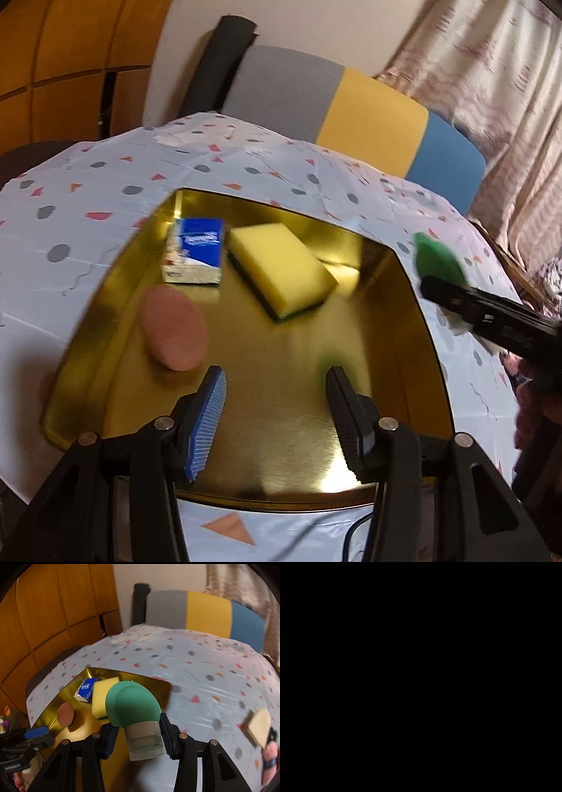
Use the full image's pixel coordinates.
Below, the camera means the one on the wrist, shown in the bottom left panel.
Prompt: Could you estimate how far the blue tissue pack at (x=85, y=689) is from the camera?
Response: The z-distance from the camera to the blue tissue pack at (x=85, y=689) is 267 mm.

Prompt: Q: distance between the blue tissue pack at (x=85, y=689) and the gold tray at (x=84, y=732)?
Response: Going straight from the blue tissue pack at (x=85, y=689) to the gold tray at (x=84, y=732) covers 115 mm.

Prompt: Determine the distance from the yellow sponge at (x=101, y=695) to the green squeeze bottle at (x=134, y=704).
Response: The real-world distance between the yellow sponge at (x=101, y=695) and the green squeeze bottle at (x=134, y=704) is approximately 162 mm.

Prompt: distance camera the green squeeze bottle at (x=134, y=704)
Response: The z-distance from the camera to the green squeeze bottle at (x=134, y=704) is 99 mm.

Prompt: Which one's nearer, the yellow sponge at (x=101, y=695) or pixel (x=191, y=756)?
Response: Comparing the yellow sponge at (x=101, y=695) and pixel (x=191, y=756), the smaller distance from the camera belongs to pixel (x=191, y=756).

Prompt: Which one is closer up, pixel (x=173, y=716) or pixel (x=116, y=748)?
Response: Comparing pixel (x=173, y=716) with pixel (x=116, y=748), the nearer to the camera is pixel (x=116, y=748).

